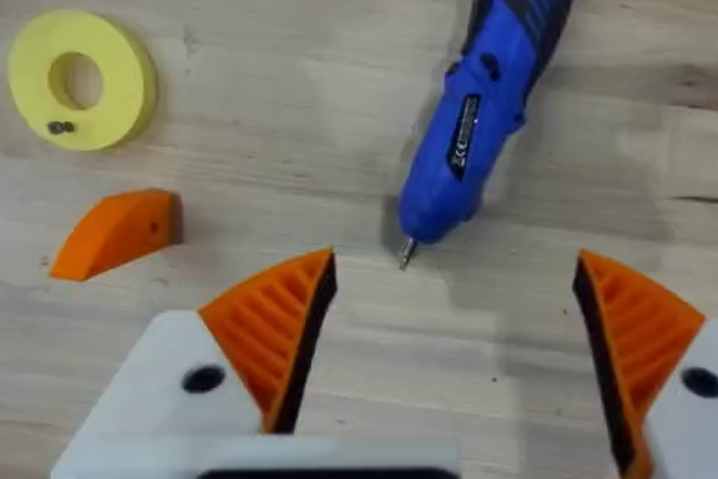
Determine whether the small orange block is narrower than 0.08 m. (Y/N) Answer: Y.
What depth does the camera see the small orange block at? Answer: Approx. 0.310 m.
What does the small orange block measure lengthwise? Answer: Approx. 0.089 m.
